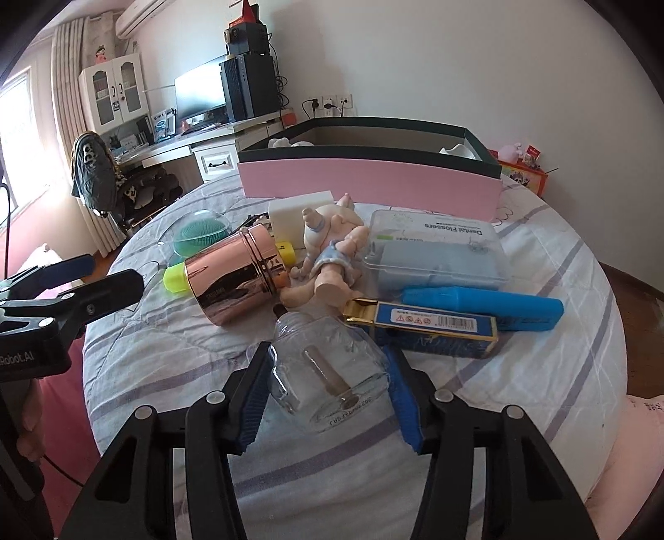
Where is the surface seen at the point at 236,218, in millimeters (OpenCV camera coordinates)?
(-96, -70, 251)

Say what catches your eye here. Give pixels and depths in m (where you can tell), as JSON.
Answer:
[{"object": "small pig-like doll", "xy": [328, 254], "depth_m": 0.138}, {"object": "striped tablecloth", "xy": [540, 374]}, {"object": "clear glass bottle", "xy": [328, 374]}, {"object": "yellow highlighter", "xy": [176, 278], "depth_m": 0.168}, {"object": "blue marker", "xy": [482, 308], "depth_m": 0.116}, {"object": "pink box", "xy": [374, 187], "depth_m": 0.237}]

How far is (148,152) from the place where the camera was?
1.179 meters

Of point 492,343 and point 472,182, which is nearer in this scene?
point 492,343

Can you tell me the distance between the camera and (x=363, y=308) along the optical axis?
0.124 m

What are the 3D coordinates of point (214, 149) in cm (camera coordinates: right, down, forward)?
(-54.3, -64.9, 101.9)

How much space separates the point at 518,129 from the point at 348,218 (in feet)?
4.844

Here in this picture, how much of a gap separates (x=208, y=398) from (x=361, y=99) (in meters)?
1.505

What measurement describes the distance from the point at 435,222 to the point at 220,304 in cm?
14.1

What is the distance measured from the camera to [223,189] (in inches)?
12.61

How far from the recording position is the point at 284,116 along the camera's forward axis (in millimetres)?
1222

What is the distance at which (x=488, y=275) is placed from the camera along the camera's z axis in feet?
0.418

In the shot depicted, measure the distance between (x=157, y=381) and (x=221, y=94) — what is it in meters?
1.700

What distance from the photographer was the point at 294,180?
0.855 feet

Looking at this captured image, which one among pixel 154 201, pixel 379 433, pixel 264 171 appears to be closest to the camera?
pixel 379 433

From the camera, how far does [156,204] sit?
4.787 ft

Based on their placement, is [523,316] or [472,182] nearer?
[523,316]

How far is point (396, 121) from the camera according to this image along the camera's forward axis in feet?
1.203
